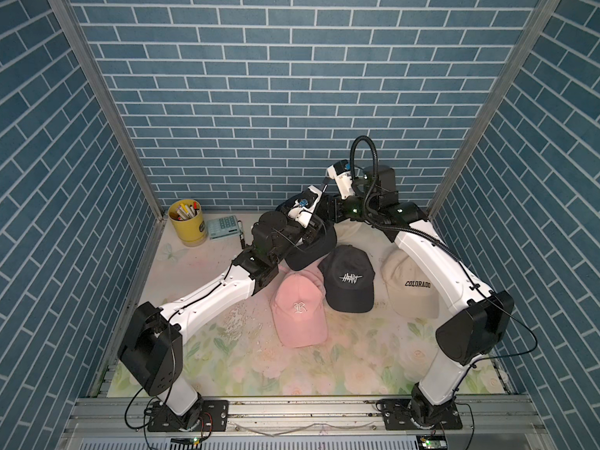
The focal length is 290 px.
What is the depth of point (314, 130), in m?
0.980
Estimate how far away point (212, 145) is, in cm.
101.9
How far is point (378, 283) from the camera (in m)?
1.019
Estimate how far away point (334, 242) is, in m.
0.873
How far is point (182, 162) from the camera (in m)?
1.079
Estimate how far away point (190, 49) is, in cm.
79.1
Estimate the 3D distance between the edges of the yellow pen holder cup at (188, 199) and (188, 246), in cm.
18.0
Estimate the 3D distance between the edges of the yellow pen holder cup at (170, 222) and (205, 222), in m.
0.121
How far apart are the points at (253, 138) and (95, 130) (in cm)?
48.7
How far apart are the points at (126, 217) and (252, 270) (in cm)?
68.6
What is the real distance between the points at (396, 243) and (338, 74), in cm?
56.1
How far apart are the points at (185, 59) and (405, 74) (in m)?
0.640
